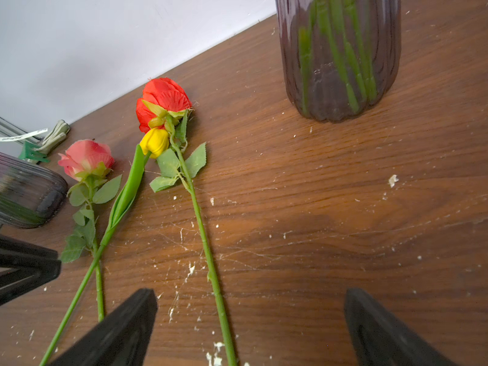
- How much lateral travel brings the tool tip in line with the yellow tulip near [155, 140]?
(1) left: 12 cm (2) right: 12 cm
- (1) left: 12 cm
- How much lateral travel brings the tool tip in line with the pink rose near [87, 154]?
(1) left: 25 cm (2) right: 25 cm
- (1) left: 25 cm
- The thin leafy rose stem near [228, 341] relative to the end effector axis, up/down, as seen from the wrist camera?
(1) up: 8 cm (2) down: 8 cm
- (2) down: 8 cm
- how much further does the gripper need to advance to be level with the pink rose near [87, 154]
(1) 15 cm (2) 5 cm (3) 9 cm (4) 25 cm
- (4) 25 cm
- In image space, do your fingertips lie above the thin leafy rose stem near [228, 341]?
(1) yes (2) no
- (1) yes
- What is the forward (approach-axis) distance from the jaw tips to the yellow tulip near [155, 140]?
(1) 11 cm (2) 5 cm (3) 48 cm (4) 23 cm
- (4) 23 cm
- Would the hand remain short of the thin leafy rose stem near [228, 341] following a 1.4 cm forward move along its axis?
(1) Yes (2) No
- (1) Yes
